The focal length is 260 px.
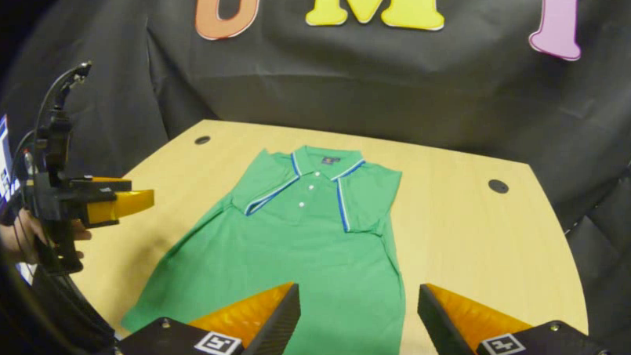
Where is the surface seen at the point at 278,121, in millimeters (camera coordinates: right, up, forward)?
(-123, 203, 783)

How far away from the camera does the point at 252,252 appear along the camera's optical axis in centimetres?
38.6

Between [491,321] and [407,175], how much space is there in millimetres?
491

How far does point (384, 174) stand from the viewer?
0.545 meters

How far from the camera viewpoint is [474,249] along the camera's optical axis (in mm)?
342

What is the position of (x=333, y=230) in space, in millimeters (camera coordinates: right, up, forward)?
(29, -102, 419)

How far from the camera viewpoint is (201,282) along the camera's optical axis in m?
0.334

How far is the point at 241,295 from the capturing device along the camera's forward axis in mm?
317

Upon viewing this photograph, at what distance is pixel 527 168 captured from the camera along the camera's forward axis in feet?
1.713

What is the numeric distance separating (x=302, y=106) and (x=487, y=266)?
2.144 ft

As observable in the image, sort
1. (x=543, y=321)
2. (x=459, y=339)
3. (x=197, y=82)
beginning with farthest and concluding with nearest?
(x=197, y=82) > (x=543, y=321) > (x=459, y=339)

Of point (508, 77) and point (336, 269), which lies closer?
point (336, 269)

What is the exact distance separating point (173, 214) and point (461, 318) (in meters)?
0.536

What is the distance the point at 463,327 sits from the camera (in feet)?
0.249

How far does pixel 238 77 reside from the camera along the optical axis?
72.0 cm

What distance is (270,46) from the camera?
2.040 feet

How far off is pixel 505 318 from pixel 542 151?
703 mm

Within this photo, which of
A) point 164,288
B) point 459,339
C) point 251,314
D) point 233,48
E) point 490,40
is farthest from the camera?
point 233,48

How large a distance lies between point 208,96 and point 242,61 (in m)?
0.220

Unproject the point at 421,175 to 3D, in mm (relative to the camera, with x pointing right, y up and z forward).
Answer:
(240, 4, 536)

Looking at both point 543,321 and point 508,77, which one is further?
point 508,77

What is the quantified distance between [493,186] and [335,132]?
1.559 feet
